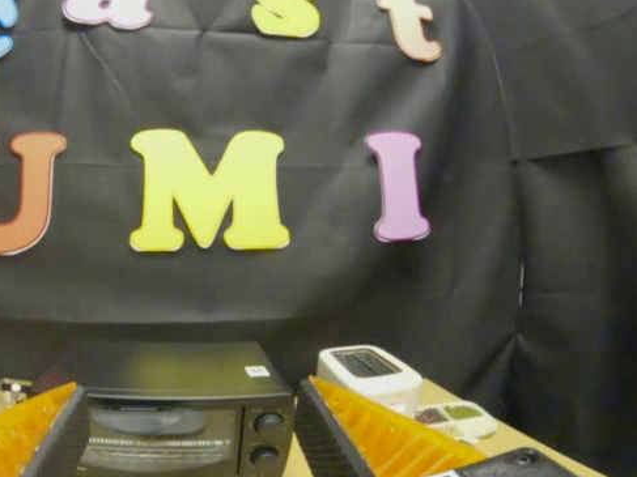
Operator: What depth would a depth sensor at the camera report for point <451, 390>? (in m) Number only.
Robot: 1.096
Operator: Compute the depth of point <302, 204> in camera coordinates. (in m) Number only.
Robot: 0.975
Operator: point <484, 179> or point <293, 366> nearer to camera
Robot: point <293, 366>
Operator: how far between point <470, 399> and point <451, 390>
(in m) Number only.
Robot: 0.092
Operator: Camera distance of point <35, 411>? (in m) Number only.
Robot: 0.102
